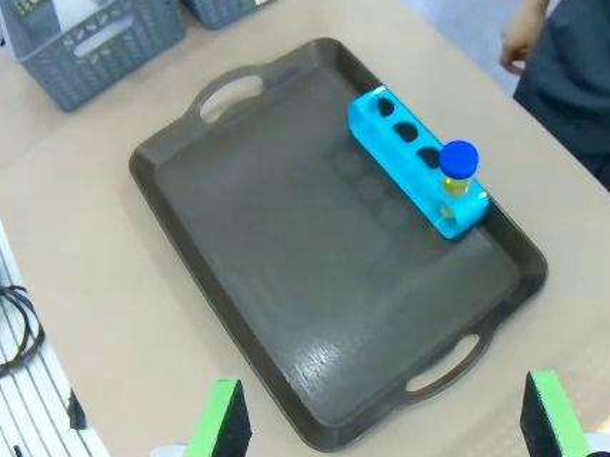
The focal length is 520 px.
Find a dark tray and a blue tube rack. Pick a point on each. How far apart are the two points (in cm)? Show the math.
Dark tray: at (330, 280), depth ~ 50.6 cm
Blue tube rack: at (385, 126), depth ~ 50.8 cm
Offset across the image ~ 16.2 cm
Depth offset = 50.8 - 50.6 = 0.2 cm
Distance = sqrt(offset across the image**2 + depth offset**2) = sqrt(16.2**2 + 0.2**2) = 16.2 cm
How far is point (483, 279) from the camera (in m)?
0.510
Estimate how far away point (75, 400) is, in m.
0.562
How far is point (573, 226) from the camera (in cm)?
53.6
